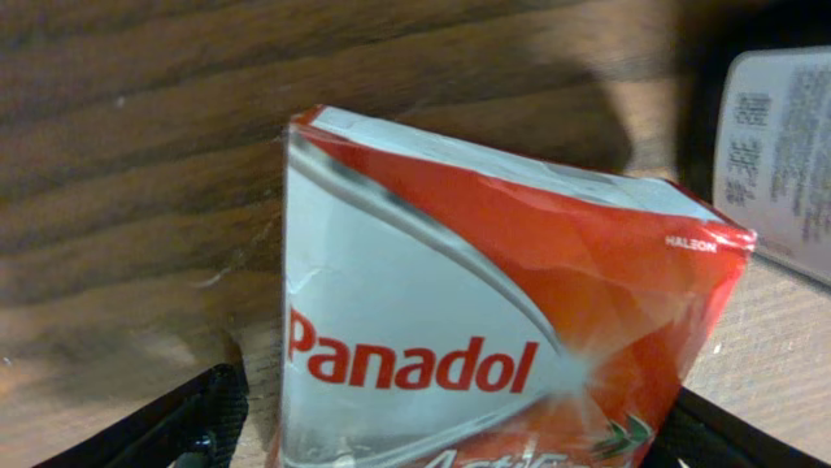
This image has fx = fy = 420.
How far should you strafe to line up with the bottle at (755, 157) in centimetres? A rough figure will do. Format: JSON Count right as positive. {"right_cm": 6}
